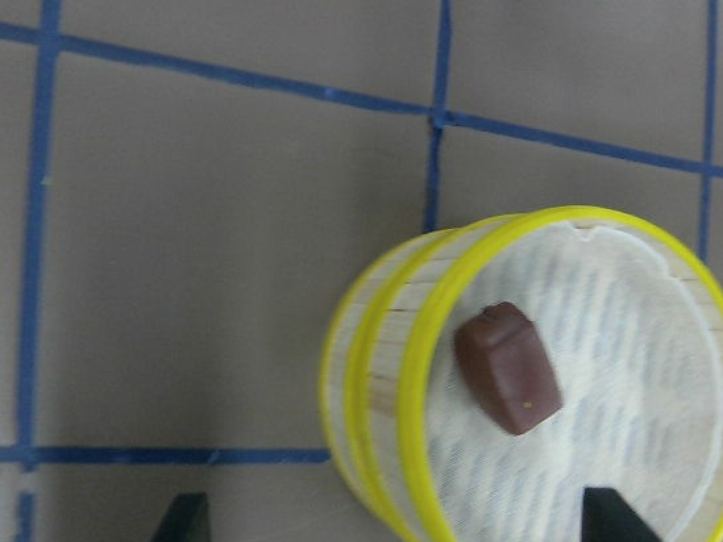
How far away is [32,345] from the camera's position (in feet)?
1.119

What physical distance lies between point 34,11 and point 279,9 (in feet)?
0.470

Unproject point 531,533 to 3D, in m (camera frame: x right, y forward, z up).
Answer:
(0.095, 0.341, -0.147)

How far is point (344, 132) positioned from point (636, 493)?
11.35 inches

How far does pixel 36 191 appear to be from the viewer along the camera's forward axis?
0.344 m

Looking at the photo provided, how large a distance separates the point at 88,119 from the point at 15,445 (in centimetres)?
19.2

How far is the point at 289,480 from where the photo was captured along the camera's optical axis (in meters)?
0.387

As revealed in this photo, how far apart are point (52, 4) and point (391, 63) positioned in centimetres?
21.0

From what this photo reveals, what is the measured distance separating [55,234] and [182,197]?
7.4 cm

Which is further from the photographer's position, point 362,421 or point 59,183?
point 59,183

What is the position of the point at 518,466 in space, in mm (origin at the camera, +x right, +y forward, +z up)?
(87, 341, -109)

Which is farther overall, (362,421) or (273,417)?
(273,417)

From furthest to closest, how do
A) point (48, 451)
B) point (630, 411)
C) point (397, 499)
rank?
point (630, 411) → point (48, 451) → point (397, 499)

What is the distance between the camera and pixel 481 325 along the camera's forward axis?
0.317 meters

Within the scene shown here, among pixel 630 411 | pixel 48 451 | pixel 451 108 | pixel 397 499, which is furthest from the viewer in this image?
pixel 451 108

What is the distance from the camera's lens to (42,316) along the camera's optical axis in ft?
1.127

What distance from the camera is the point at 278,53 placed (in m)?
0.393

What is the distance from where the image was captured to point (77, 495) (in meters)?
0.346

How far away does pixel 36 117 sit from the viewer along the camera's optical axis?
345 millimetres

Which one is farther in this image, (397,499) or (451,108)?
(451,108)

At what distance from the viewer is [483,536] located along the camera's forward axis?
0.328 meters

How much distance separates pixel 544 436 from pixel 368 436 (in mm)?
105

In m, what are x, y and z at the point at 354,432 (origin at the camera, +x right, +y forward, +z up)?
(-0.004, 0.336, -0.090)
